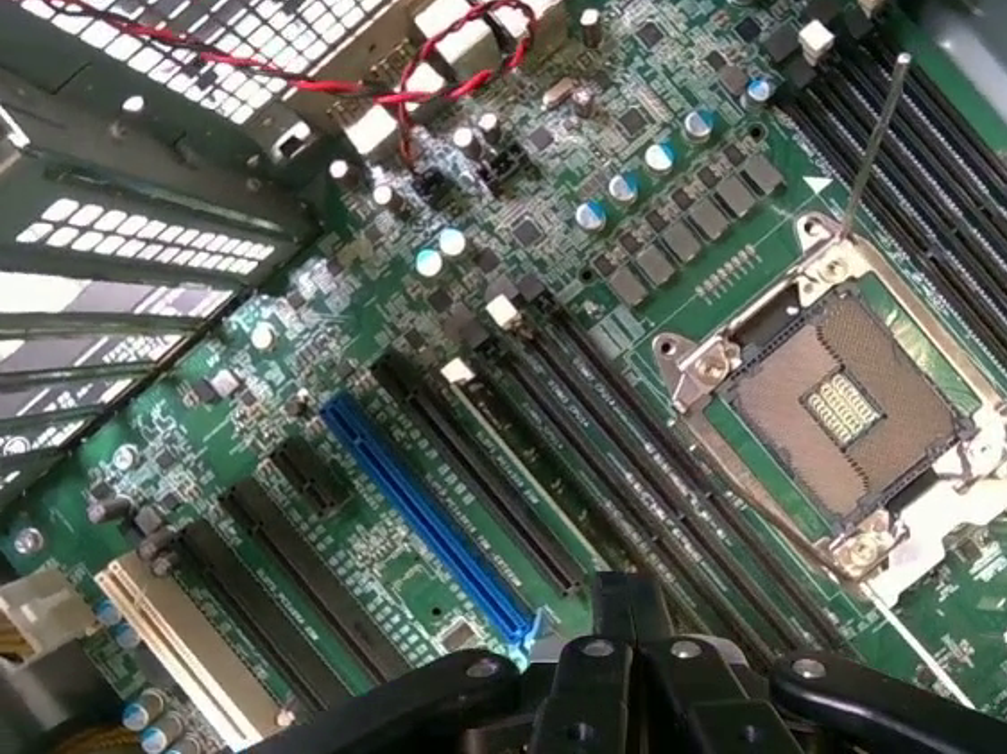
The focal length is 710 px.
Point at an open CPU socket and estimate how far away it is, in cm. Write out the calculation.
Position in the image: (843, 405)
Endpoints: (744, 498), (946, 329)
Apparent size = √((946 − 744)² + (498 − 329)²) = 263 px
Physical size ≈ 7.9 cm
Distance from the camera = focal length × physical size / apparent size = 710 × 7.9 / 263 = 21.3 cm
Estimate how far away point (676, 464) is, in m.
0.208
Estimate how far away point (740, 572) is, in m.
0.213
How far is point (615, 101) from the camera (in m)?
0.214
